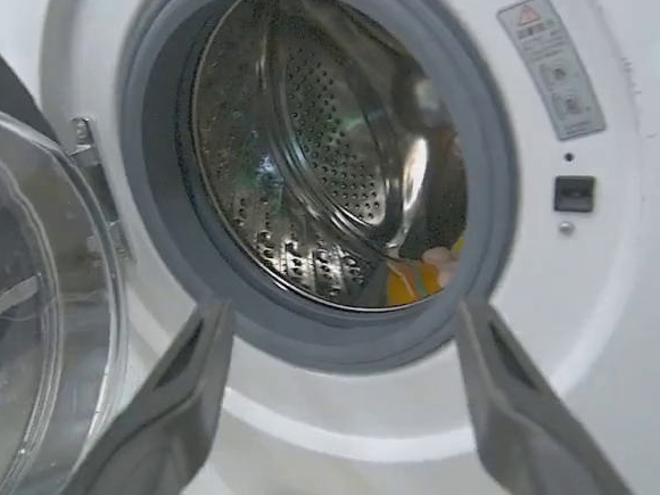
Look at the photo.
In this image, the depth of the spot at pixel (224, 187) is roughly 60.8 centimeters.
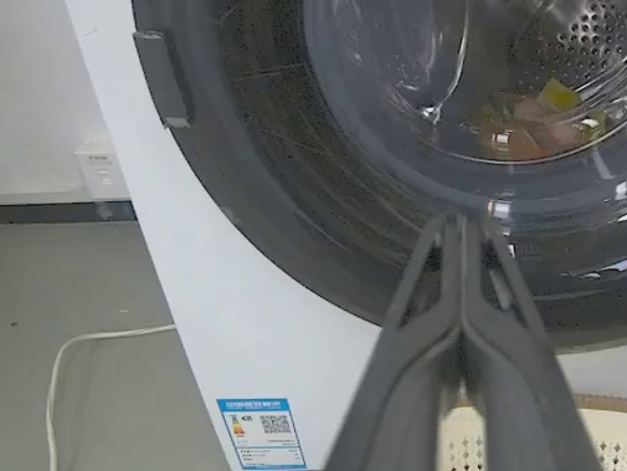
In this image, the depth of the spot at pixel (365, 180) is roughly 44.7 centimeters.
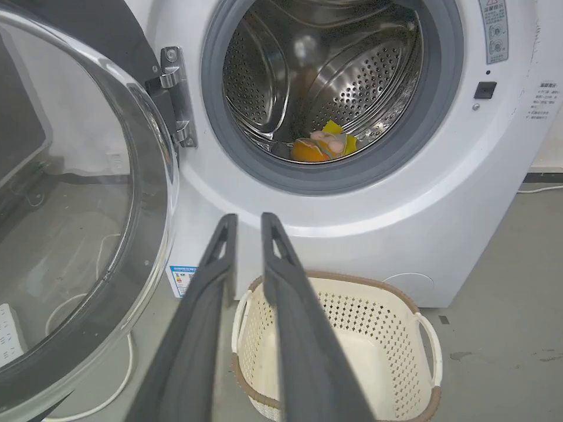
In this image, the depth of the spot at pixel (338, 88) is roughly 72.7 centimeters.
